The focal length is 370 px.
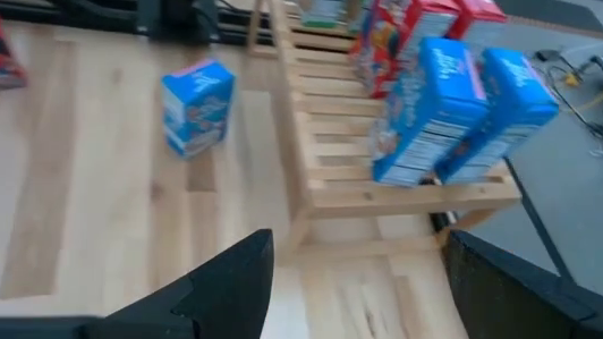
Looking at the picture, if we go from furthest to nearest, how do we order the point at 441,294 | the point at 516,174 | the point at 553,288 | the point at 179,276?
the point at 516,174
the point at 441,294
the point at 179,276
the point at 553,288

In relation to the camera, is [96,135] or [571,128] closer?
[96,135]

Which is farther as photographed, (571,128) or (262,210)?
(571,128)

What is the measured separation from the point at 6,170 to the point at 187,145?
20.5cm

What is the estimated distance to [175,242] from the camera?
45.4 centimetres

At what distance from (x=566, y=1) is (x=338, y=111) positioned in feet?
16.032

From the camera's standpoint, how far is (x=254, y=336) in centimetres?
8.8

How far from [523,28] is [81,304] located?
3.933 metres

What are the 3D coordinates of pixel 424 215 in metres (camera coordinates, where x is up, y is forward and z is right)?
(-0.075, 0.573, 0.198)

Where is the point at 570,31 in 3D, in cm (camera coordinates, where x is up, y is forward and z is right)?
(139.7, 354.6, 271.5)

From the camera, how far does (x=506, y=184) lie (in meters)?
0.408

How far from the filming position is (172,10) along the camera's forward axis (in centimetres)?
61.3

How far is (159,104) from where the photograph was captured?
1.839ft

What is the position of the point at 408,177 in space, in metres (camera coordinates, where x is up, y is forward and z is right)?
(-0.008, 0.350, 0.104)

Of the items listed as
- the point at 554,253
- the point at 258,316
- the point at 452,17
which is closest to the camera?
the point at 258,316

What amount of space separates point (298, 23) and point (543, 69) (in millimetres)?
3271

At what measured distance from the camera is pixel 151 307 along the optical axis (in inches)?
2.47

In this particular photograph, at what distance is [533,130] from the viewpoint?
314 millimetres

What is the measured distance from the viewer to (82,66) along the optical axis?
1.847ft

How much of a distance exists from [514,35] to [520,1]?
72.2 centimetres

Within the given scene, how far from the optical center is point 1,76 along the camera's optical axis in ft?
1.611

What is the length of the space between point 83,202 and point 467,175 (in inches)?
17.49

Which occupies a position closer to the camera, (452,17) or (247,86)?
(452,17)
